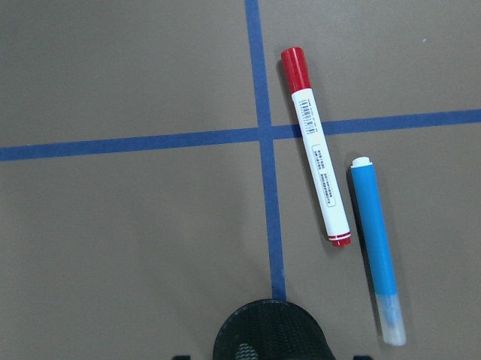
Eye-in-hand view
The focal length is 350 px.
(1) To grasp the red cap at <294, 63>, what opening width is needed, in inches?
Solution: Looks like 0.6 inches.
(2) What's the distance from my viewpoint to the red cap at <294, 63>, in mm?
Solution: Around 243 millimetres.
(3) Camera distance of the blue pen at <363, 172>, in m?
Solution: The blue pen at <363, 172> sits about 0.242 metres away.
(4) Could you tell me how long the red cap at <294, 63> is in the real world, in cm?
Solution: Looks like 2.9 centimetres.
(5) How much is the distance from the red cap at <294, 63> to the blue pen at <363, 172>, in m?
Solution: That's roughly 0.090 metres.
